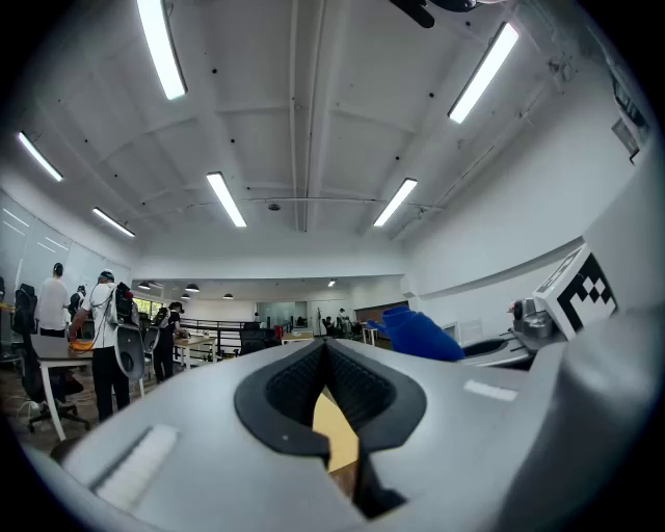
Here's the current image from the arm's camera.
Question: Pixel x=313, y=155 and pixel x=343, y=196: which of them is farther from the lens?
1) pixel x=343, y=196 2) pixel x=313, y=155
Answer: 1

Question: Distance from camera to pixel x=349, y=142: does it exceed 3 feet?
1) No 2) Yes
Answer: 2

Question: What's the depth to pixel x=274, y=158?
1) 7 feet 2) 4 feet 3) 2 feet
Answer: 1

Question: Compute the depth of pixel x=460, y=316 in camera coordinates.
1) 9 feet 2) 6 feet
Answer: 1

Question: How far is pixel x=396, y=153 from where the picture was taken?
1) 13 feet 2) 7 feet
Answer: 2

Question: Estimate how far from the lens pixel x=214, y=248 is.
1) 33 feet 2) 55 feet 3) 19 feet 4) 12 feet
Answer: 4

